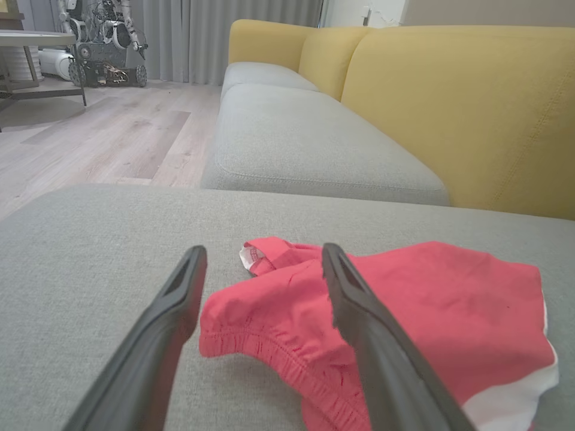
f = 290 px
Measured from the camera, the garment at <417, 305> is twenty-one centimetres away.
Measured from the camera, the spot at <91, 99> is two hundred nineteen centimetres away.
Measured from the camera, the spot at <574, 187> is sixty-three centimetres away.
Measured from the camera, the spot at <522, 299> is twenty-seven centimetres away.
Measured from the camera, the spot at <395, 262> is twenty-four centimetres away.
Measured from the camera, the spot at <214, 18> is three hundred twelve centimetres away.
